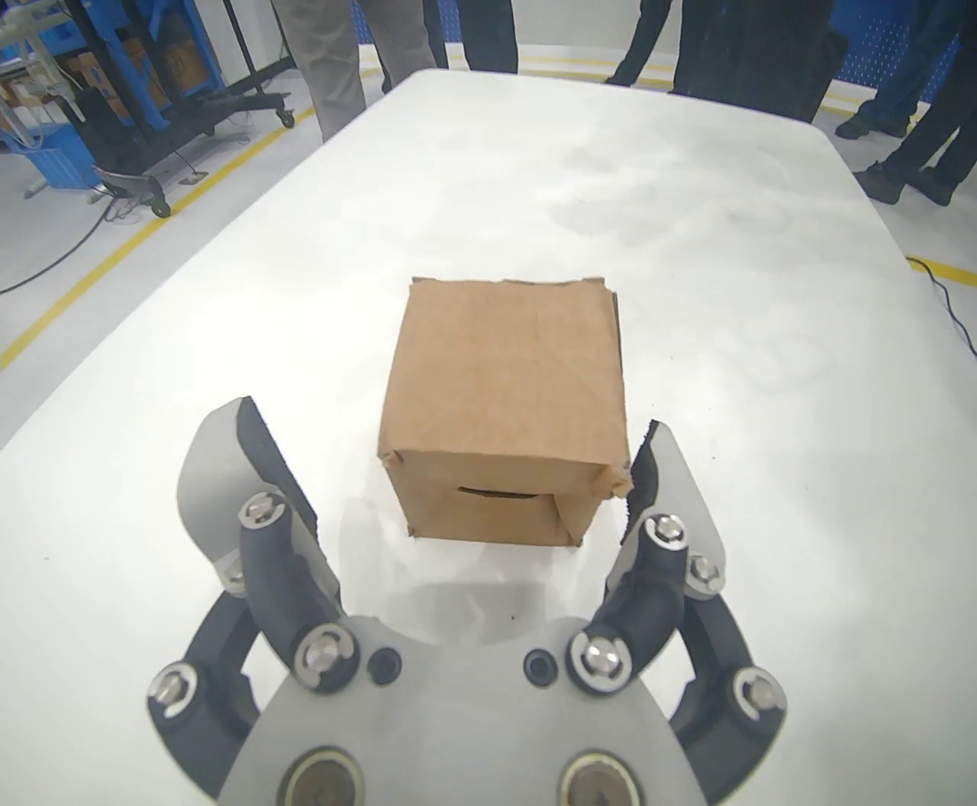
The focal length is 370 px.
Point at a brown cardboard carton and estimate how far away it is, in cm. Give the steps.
Location: (504, 435)
Edges: (383, 412), (624, 412)
Span in the image = 624 - 383 = 241 px
True span: about 7.2 cm
Depth = focal length * true span / span in the image = 370 * 7.2 / 241 = 11.1 cm
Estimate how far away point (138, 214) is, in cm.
159.8
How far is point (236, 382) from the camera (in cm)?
22.2
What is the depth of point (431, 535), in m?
0.16
